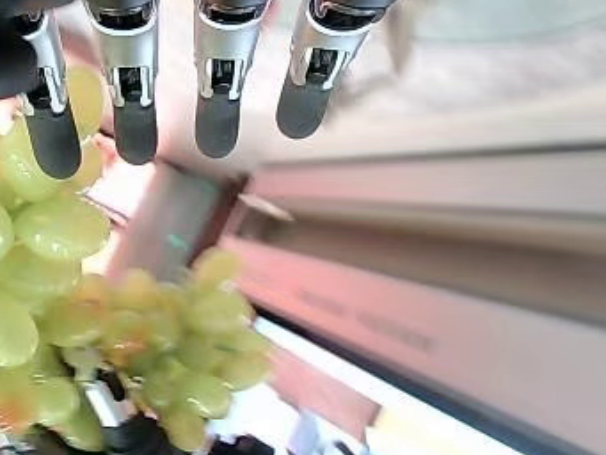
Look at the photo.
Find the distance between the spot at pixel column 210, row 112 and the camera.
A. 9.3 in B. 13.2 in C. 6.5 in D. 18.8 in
C. 6.5 in
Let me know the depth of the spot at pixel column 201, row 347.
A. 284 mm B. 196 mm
A. 284 mm
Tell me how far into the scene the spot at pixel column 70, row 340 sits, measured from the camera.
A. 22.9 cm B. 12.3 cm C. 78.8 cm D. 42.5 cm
A. 22.9 cm
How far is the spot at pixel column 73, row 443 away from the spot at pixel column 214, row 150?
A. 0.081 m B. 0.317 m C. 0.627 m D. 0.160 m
D. 0.160 m
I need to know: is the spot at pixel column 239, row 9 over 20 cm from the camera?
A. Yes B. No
B. No
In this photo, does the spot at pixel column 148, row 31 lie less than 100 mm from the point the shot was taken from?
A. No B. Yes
A. No
